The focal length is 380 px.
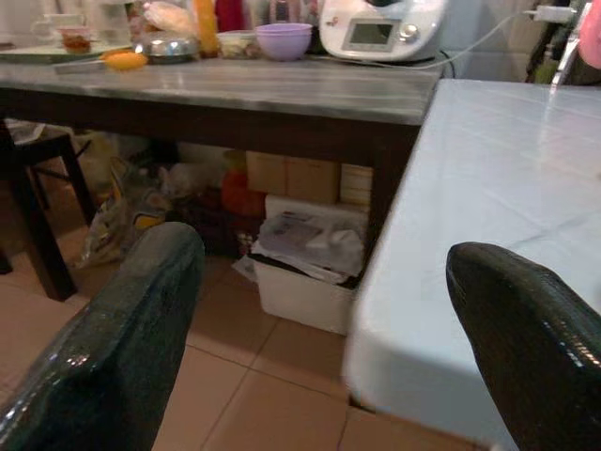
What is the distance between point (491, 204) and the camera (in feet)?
0.902

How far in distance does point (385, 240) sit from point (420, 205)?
57mm

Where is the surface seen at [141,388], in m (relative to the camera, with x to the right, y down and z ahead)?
(-0.028, 0.028, 0.065)

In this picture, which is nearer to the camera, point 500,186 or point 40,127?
point 500,186

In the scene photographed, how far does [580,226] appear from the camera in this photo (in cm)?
24.8

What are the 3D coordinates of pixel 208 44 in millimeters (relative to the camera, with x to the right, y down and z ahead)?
(-255, -483, 1025)

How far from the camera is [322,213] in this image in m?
1.174

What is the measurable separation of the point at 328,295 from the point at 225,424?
15.46 inches

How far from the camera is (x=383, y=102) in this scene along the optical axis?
57.1 centimetres

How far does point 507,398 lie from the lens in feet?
0.250

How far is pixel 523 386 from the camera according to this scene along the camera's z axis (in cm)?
7.1

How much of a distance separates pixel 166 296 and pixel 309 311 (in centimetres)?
105.2

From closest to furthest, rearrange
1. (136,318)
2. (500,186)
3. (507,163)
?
1. (136,318)
2. (500,186)
3. (507,163)

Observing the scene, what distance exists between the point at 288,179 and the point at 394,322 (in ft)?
3.476

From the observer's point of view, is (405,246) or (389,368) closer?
(389,368)

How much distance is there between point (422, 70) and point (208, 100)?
18.98 inches

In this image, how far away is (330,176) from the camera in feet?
3.773

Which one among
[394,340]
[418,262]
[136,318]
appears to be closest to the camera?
[136,318]

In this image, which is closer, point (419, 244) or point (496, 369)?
point (496, 369)

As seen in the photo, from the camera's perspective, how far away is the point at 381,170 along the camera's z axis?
591 millimetres

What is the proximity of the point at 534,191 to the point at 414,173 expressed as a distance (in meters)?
0.092

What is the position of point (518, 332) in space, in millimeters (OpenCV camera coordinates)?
(41, 20, 73)

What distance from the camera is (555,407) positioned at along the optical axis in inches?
2.48
